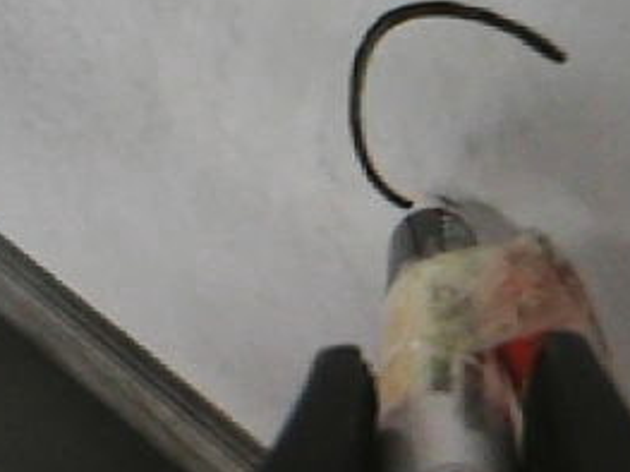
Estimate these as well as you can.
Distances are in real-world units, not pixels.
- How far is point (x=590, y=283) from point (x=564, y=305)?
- approx. 7.8 cm
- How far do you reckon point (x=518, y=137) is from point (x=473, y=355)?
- approx. 9.3 cm
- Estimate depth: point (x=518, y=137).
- approx. 20.4 cm
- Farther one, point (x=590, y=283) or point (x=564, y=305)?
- point (x=590, y=283)
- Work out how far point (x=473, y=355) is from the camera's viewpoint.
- approx. 11.7 cm
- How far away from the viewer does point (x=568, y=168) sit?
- approx. 20.0 cm
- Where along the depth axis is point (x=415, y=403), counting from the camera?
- approx. 10.8 cm
